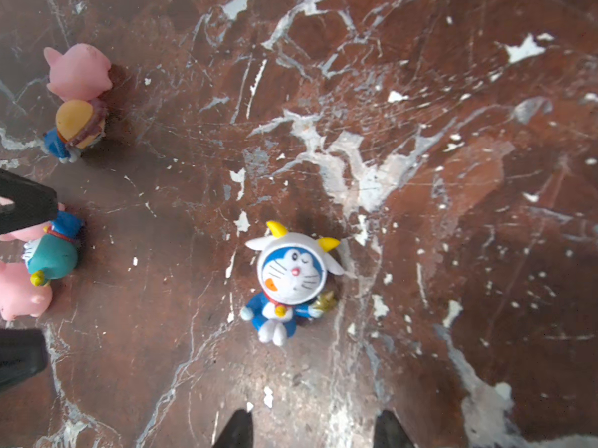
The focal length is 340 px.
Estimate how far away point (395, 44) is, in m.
0.155
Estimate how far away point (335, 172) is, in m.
0.160
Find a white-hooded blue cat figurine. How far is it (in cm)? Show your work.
Location: (296, 262)
Edges: (270, 341), (302, 234)
Size in the image = sqrt((302 - 270)^2 + (341 - 234)^2) = 112 px
Physical size: about 4.6 cm
Depth = focal length * physical size / size in the image = 340 * 4.6 / 112 = 14.0 cm
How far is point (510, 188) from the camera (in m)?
0.127
